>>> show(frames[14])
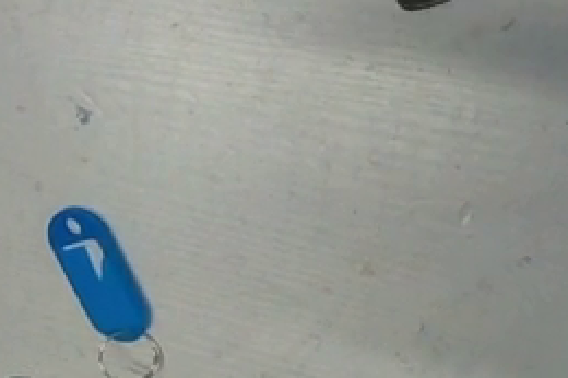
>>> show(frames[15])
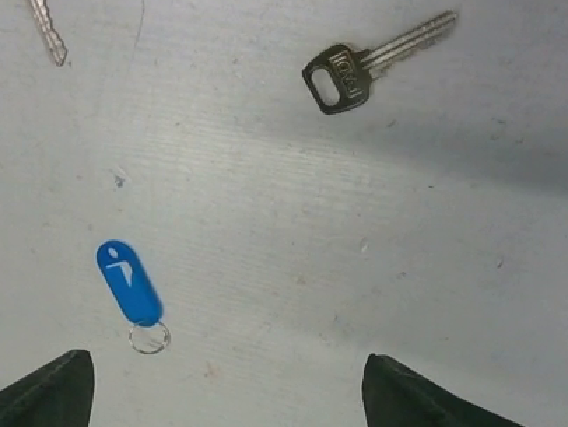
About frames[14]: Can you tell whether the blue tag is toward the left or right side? left
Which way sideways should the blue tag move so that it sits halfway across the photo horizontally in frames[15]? right
